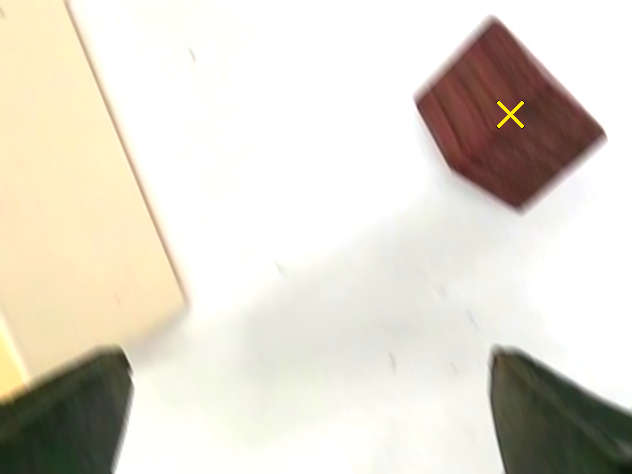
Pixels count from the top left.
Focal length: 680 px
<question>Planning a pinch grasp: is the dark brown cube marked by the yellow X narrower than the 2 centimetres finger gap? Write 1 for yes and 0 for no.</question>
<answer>0</answer>
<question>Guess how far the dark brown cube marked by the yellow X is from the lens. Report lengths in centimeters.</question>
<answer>around 15.5 centimetres</answer>
